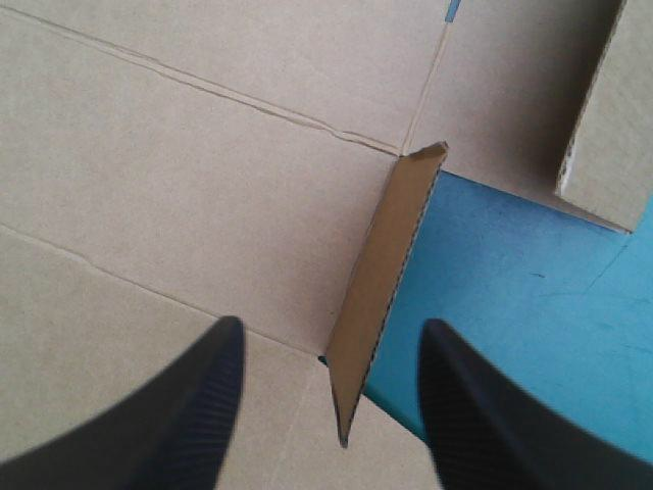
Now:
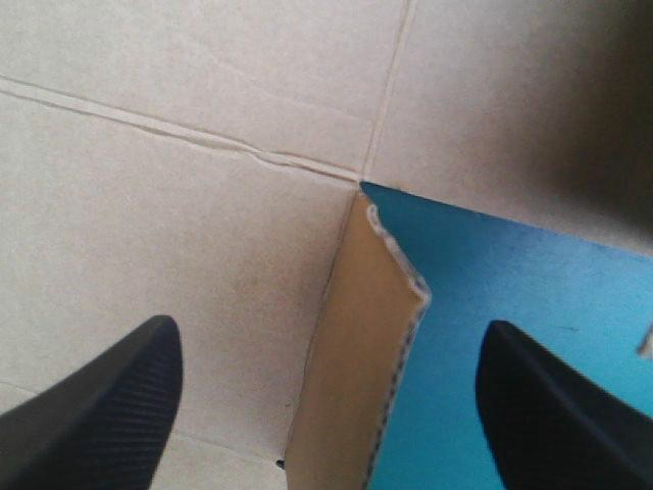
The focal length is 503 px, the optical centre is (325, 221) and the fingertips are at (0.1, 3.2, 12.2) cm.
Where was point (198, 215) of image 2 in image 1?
[286, 170]
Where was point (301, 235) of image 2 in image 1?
[355, 189]
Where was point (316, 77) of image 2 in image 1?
[377, 84]
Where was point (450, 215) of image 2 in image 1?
[459, 184]
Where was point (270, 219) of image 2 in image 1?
[336, 177]
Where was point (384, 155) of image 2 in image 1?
[417, 138]
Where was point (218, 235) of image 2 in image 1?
[298, 185]
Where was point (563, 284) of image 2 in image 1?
[535, 241]
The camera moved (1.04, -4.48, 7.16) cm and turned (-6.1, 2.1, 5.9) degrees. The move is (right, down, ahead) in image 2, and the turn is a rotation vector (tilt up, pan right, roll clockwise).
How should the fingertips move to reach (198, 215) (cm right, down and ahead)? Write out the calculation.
Same point in image 1: (286, 170)
Lens distortion: small
With the camera's turn undone = (286, 170) rotated by (6.1, -2.1, -5.9) degrees = (259, 120)
Disparity in y = 120 - 215 = -95 px
Pixels from centre = 120 - 221 = -101 px
Depth = (focal length * move down - pixels from centre * move ahead) / disparity = (503 * (-4.48) - (-101) * 7.16) / (-95) = (-2253.44 - (-723.16)) / (-95) = -1530.28 / (-95) = 16.1 cm
Right of the camera = (x - centre x) * depth / focal length = (198 - 325) * 16.1 / 503 = -4.1 cm
Down from the camera = (y - centre y) * depth / focal length = (215 - 221) * 16.1 / 503 = -0.2 cm
Offset = (right, down, depth) - fingertips = (-4.1, -0.2, 16.1) - (0.1, 3.2, 12.2) = (-4.2, -3.4, 3.9) cm
If I closed now, would that point be between the fingertips? no
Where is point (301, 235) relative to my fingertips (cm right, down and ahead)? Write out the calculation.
Same point in image 1: (355, 189)
Lens distortion: small
With the camera's turn undone = (355, 189) rotated by (6.1, -2.1, -5.9) degrees = (331, 133)
Disparity in y = 133 - 235 = -102 px
Pixels from centre = 133 - 221 = -88 px
Depth = (focal length * move down - pixels from centre * move ahead) / disparity = (503 * (-4.48) - (-88) * 7.16) / (-102) = (-2253.44 - (-630.08)) / (-102) = -1623.36 / (-102) = 15.9 cm
Right of the camera = (x - centre x) * depth / focal length = (301 - 325) * 15.9 / 503 = -0.8 cm
Down from the camera = (y - centre y) * depth / focal length = (235 - 221) * 15.9 / 503 = 0.4 cm
Offset = (right, down, depth) - fingertips = (-0.8, 0.4, 15.9) - (0.1, 3.2, 12.2) = (-0.9, -2.8, 3.7) cm
If I closed now, would that point be between the fingertips? no
